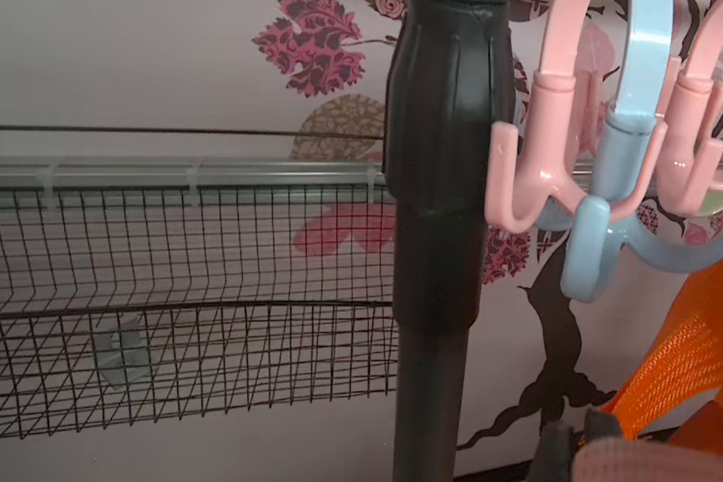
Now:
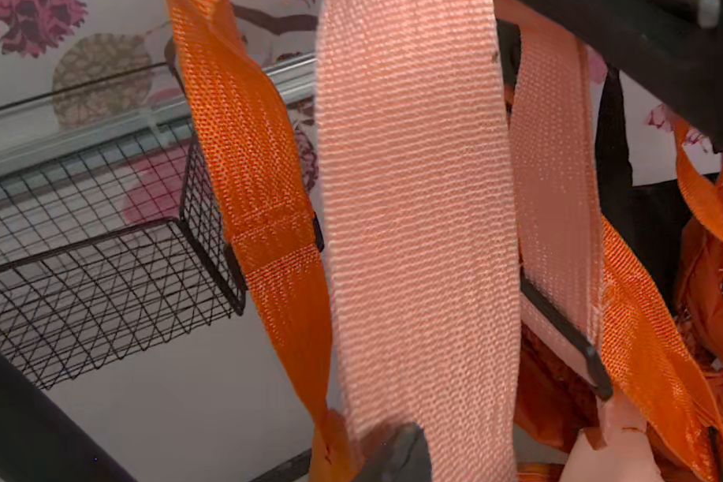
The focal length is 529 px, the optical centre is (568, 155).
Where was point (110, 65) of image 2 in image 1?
[354, 120]
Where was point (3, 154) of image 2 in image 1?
[241, 162]
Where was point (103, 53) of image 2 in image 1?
[354, 109]
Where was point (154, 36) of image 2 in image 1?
hidden
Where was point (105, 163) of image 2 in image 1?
[307, 193]
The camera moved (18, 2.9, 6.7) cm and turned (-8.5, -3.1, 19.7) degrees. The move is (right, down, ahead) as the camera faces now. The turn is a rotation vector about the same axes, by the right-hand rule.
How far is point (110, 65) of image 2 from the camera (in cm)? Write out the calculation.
In image 1: (354, 120)
Lens distortion: small
Corrected for the turn = (354, 120) rotated by (8.5, 3.1, -19.7) degrees = (372, 112)
Disparity in x = 372 - 110 = 262 px
Pixels from centre = 372 - 568 = -196 px
Depth = (focal length * move right - pixels from centre * move ahead) / disparity = (529 * 18 - (-196) * 6.7) / 262 = (9522 - (-1313.2)) / 262 = 10835.2 / 262 = 41.4 cm
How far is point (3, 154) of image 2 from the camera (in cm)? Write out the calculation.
In image 1: (241, 162)
Lens distortion: small
Corrected for the turn = (241, 162) rotated by (8.5, 3.1, -19.7) degrees = (288, 187)
Disparity in x = 288 - 3 = 285 px
Pixels from centre = 288 - 568 = -280 px
Depth = (focal length * move right - pixels from centre * move ahead) / disparity = (529 * 18 - (-280) * 6.7) / 285 = (9522 - (-1876)) / 285 = 11398 / 285 = 40.0 cm
